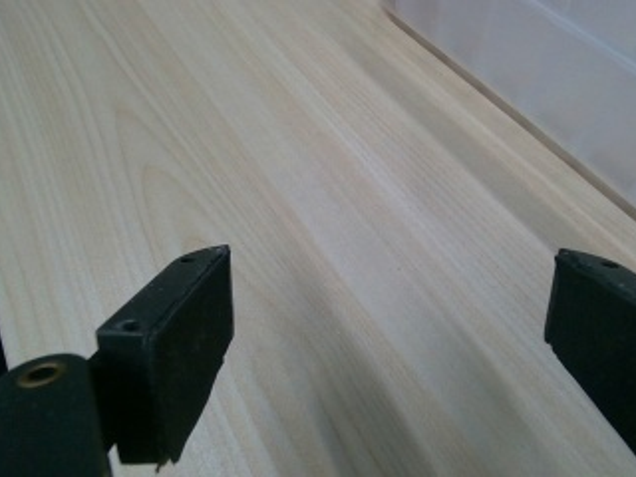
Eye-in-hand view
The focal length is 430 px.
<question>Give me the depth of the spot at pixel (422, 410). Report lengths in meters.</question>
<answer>About 0.120 m from the camera.</answer>
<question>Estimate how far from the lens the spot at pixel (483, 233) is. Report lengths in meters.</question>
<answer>That's 0.144 m.</answer>
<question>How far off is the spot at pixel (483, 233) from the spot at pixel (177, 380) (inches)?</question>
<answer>They're about 4.4 in apart.</answer>
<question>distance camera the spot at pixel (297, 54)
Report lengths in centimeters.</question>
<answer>It's 20.4 cm away.</answer>
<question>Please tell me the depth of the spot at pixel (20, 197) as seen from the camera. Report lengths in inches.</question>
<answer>That's 7.3 in.</answer>
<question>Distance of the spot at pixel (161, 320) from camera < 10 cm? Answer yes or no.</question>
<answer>Yes</answer>
